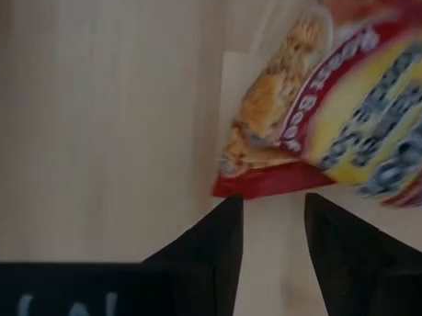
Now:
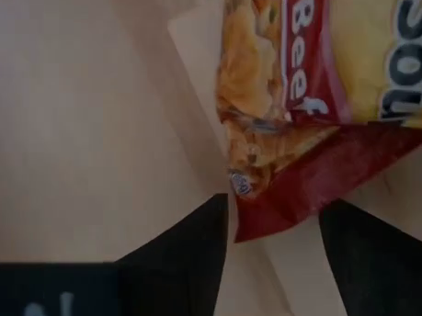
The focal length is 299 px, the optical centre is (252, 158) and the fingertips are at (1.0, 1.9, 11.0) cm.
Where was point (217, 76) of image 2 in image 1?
[242, 100]
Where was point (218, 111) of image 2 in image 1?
[233, 120]
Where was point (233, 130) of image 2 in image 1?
[237, 135]
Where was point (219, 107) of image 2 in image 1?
[236, 119]
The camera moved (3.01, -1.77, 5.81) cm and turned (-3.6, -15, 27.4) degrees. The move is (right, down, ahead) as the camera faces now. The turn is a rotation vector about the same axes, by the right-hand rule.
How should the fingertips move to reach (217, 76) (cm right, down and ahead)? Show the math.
In image 1: (242, 100)
Lens distortion: small
Corrected for the turn = (242, 100) rotated by (3.6, 15, -27.4) degrees = (288, 73)
Shift in x = 288 - 217 = 71 px
Pixels from centre = 288 - 252 = 36 px
Depth = (focal length * move right - pixels from centre * move ahead) / shift = (299 * 3.01 - 36 * 5.81) / 71 = (899.99 - 209.16) / 71 = 690.83 / 71 = 9.7 cm
Right of the camera = (x - centre x) * depth / focal length = (217 - 252) * 9.7 / 299 = -1.1 cm
Down from the camera = (y - centre y) * depth / focal length = (76 - 158) * 9.7 / 299 = -2.7 cm
From the fingertips = (right, down, depth) - fingertips = (-1.1, -2.7, 9.7) - (1.0, 1.9, 11.0) = (-2.1, -4.6, -1.3) cm
Between the fingers? no
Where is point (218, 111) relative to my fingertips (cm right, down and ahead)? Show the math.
In image 1: (233, 120)
Lens distortion: small
Corrected for the turn = (233, 120) rotated by (3.6, 15, -27.4) degrees = (289, 96)
Shift in x = 289 - 218 = 71 px
Pixels from centre = 289 - 252 = 37 px
Depth = (focal length * move right - pixels from centre * move ahead) / shift = (299 * 3.01 - 37 * 5.81) / 71 = (899.99 - 214.97) / 71 = 685.02 / 71 = 9.6 cm
Right of the camera = (x - centre x) * depth / focal length = (218 - 252) * 9.6 / 299 = -1.1 cm
Down from the camera = (y - centre y) * depth / focal length = (111 - 158) * 9.6 / 299 = -1.5 cm
From the fingertips = (right, down, depth) - fingertips = (-1.1, -1.5, 9.6) - (1.0, 1.9, 11.0) = (-2.1, -3.4, -1.4) cm
Between the fingers? no
